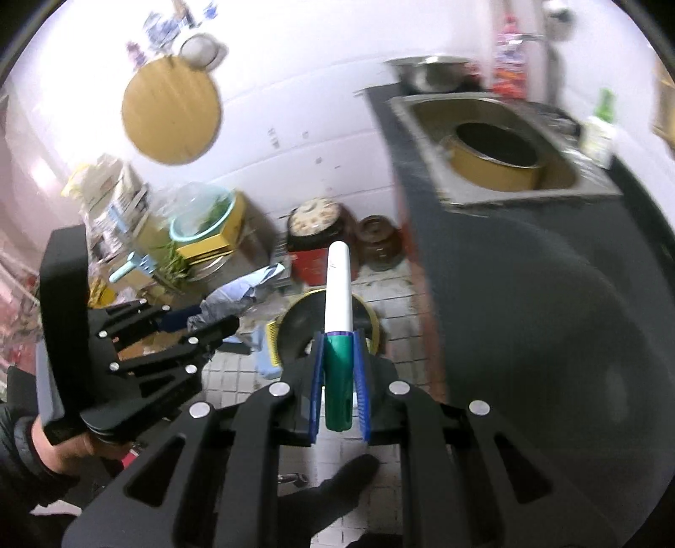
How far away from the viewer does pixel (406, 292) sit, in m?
1.110 m
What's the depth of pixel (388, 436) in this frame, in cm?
6.5 cm
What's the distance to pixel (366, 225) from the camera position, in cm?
111.7 cm
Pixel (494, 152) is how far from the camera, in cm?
44.3 cm
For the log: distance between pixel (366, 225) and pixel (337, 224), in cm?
16.1 cm
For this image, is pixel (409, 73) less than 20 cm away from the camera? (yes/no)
No
